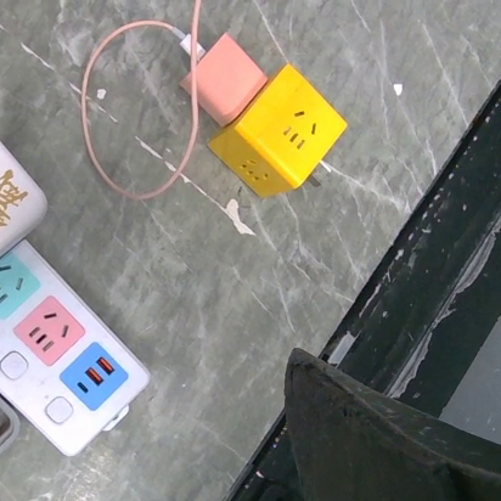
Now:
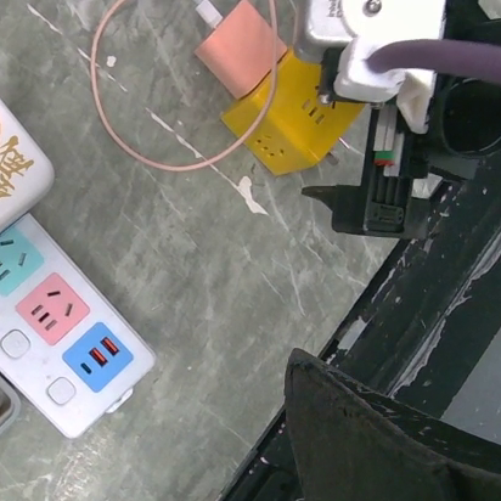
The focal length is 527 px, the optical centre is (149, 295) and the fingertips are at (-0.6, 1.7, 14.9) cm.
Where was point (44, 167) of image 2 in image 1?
[37, 197]
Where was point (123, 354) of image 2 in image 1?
[118, 373]
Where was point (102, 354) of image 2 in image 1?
[98, 373]
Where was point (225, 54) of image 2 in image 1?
[209, 84]
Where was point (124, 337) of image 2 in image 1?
[119, 356]
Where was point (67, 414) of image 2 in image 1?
[65, 432]
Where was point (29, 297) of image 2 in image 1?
[27, 319]
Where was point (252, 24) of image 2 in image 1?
[234, 56]
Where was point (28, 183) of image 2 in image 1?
[23, 212]
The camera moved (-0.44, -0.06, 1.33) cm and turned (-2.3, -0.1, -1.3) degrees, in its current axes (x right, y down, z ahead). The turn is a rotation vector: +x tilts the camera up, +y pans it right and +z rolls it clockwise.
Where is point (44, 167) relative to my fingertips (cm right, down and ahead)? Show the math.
Same point in image 1: (37, 197)
Lens distortion: small
Corrected for the turn = (37, 197) rotated by (2.3, 0.1, 1.3) degrees = (40, 172)
Parallax in y = 172 - 167 = 5 px, too small to triangulate
Depth ~ 20.3 cm
Right of the camera = (x - centre x) * depth / focal length = (44 - 149) * 20.3 / 527 = -4.0 cm
Down from the camera = (y - centre y) * depth / focal length = (167 - 295) * 20.3 / 527 = -4.9 cm
From the fingertips = (right, down, depth) - fingertips = (-4.0, -4.9, 20.3) - (-0.6, 1.7, 14.9) = (-3.4, -6.6, 5.4) cm
Between the fingers? no
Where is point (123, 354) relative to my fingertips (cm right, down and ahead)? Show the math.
Same point in image 1: (118, 373)
Lens distortion: small
Corrected for the turn = (118, 373) rotated by (2.3, 0.1, 1.3) degrees = (118, 351)
Parallax in x = 118 - 123 = -5 px, too small to triangulate
Depth ~ 33.7 cm
Right of the camera = (x - centre x) * depth / focal length = (123 - 149) * 33.7 / 527 = -1.7 cm
Down from the camera = (y - centre y) * depth / focal length = (354 - 295) * 33.7 / 527 = 3.8 cm
From the fingertips = (right, down, depth) - fingertips = (-1.7, 3.8, 33.7) - (-0.6, 1.7, 14.9) = (-1.1, 2.1, 18.8) cm
Between the fingers? no
